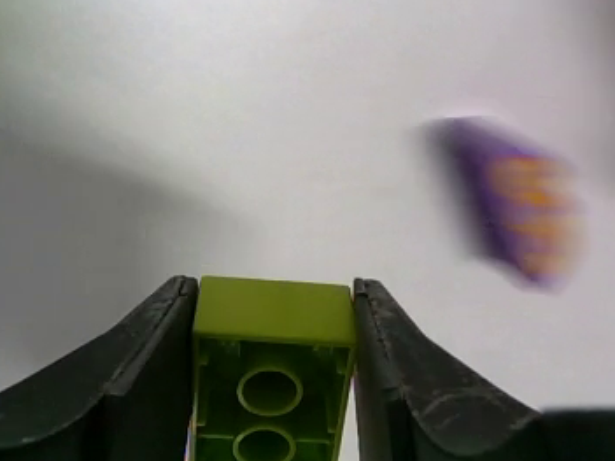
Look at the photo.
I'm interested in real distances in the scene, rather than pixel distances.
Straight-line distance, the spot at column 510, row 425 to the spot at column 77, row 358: 6 cm.
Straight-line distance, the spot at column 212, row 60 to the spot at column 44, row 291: 8 cm.
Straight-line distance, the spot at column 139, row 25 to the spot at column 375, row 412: 13 cm.
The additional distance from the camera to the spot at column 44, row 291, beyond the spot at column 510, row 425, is 13 cm.
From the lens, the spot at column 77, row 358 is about 10 cm away.
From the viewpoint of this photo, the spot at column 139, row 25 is 18 cm away.
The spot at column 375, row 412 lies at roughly 10 cm from the camera.
